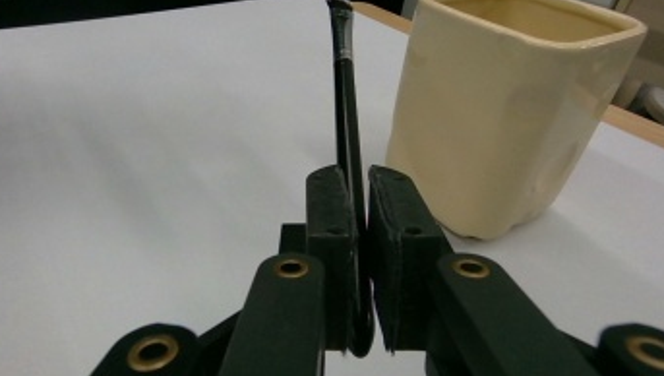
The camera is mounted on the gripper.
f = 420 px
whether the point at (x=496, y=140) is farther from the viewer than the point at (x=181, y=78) no
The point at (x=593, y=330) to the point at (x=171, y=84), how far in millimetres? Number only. 326
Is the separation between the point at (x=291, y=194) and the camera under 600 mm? yes
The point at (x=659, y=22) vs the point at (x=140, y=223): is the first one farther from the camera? yes
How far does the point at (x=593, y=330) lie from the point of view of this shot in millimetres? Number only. 192
